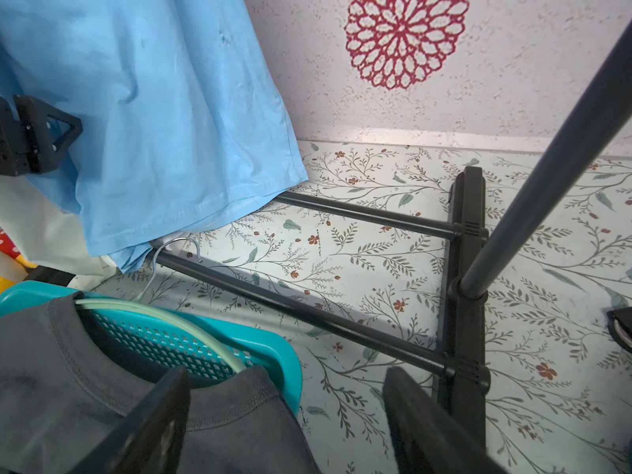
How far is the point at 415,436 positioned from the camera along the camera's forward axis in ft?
0.274

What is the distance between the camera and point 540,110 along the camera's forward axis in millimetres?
455

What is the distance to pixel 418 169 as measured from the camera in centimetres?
46.6

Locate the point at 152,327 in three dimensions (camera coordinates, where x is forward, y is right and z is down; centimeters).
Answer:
(23.2, -15.3, 7.9)

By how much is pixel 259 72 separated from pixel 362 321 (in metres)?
0.313

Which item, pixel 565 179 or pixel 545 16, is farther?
pixel 545 16

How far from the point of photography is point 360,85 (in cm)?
48.7

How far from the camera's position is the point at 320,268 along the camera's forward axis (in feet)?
1.217

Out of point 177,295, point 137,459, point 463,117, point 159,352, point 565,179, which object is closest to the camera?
point 137,459

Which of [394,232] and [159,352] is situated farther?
[394,232]

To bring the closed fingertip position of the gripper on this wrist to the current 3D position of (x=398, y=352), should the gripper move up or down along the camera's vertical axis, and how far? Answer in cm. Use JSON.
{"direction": "down", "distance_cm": 5.6}

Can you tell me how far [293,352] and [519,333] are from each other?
250 mm

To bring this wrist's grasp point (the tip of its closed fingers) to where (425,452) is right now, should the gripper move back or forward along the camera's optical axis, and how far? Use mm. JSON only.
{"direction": "back", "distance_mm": 17}

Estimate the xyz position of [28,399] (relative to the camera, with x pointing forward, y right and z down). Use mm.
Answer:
(189, -230, 121)

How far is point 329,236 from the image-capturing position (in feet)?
1.315

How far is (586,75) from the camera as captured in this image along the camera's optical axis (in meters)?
0.410

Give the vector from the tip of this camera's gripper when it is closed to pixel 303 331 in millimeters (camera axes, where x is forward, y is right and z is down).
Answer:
(226, -7, 57)

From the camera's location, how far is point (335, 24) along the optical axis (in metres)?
0.426

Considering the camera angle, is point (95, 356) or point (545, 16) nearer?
point (95, 356)

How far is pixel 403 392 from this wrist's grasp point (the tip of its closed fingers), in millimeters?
38

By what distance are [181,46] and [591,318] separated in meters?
0.510

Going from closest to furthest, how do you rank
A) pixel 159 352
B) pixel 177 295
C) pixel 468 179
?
pixel 159 352 → pixel 177 295 → pixel 468 179

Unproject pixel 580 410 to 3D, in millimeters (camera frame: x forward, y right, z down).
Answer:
(266, 232, 143)

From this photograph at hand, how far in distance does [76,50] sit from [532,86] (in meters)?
0.597

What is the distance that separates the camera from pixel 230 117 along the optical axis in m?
0.346

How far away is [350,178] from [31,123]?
16.23 inches

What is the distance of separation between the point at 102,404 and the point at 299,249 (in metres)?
0.268
